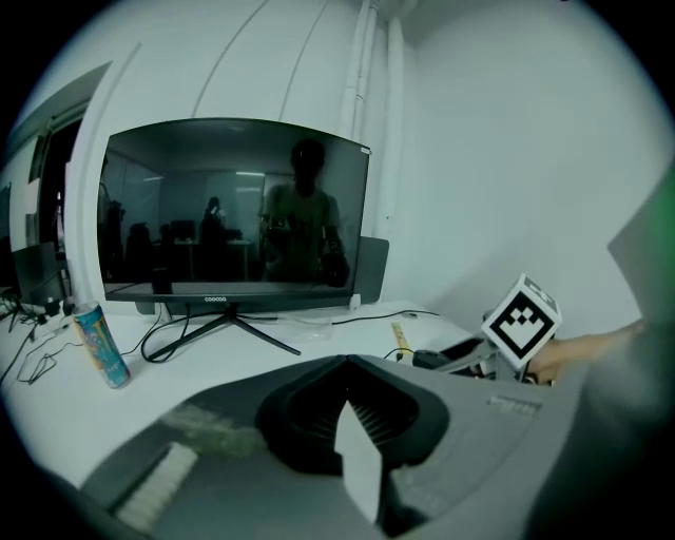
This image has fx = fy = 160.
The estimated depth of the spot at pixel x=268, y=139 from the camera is 23 cm.
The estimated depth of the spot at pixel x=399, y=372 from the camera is 8 cm.
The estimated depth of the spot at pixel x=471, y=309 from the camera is 50 cm.
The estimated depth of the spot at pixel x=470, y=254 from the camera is 50 cm.
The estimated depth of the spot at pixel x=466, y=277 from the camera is 52 cm.
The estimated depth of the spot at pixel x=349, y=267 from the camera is 37 cm.
